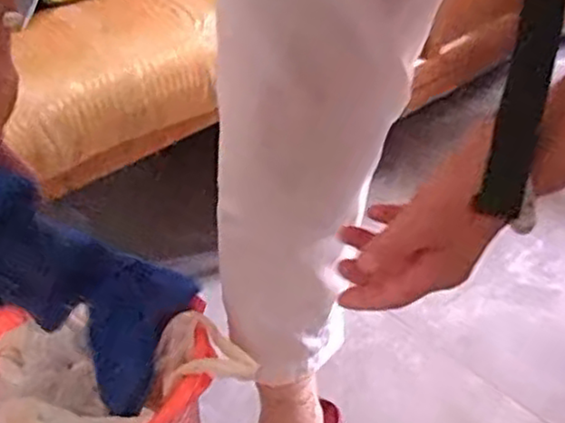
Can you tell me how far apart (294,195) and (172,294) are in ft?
0.624

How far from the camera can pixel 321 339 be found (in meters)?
0.701

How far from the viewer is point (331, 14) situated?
0.493 m

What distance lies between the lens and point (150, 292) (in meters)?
0.656

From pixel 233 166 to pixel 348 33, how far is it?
139 millimetres

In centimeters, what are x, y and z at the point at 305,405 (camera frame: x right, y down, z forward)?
(2.5, 21.4, 73.6)

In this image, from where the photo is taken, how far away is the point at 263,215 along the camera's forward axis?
0.571 m

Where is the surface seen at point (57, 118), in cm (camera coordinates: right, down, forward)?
(-23.1, -9.3, 71.7)

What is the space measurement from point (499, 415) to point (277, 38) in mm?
595

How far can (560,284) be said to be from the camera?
39.75 inches

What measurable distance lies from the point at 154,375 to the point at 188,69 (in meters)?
0.352

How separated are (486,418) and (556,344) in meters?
0.163

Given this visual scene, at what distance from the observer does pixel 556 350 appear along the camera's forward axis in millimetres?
934

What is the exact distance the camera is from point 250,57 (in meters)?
0.516

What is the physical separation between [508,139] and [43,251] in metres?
0.349

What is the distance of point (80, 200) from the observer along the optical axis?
2.645 ft

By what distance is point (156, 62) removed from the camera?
2.529 feet

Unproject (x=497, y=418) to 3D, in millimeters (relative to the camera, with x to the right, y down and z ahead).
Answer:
(274, 266, 858)
